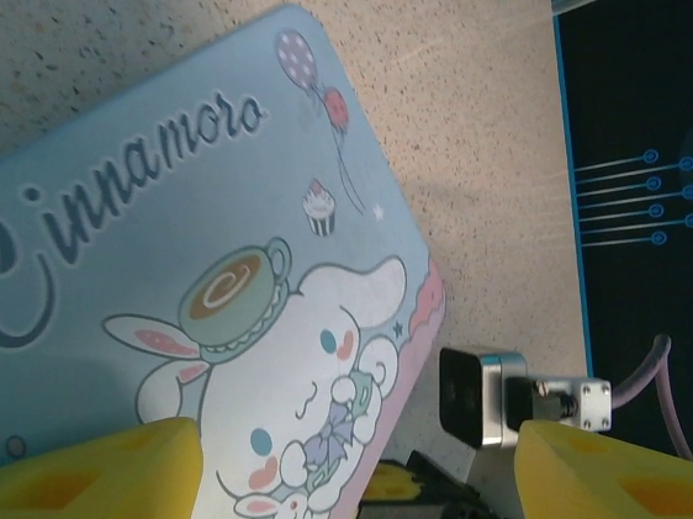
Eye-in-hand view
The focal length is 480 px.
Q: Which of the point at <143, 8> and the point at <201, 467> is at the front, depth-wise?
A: the point at <201, 467>
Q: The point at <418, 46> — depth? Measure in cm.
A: 35.5 centimetres
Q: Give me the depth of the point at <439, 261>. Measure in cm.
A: 35.0 centimetres
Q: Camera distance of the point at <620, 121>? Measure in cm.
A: 66.2 centimetres
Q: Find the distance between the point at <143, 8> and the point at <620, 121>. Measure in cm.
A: 66.7 centimetres
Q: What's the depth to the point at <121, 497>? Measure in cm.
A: 6.4 centimetres
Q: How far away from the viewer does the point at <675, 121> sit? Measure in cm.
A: 62.2 centimetres
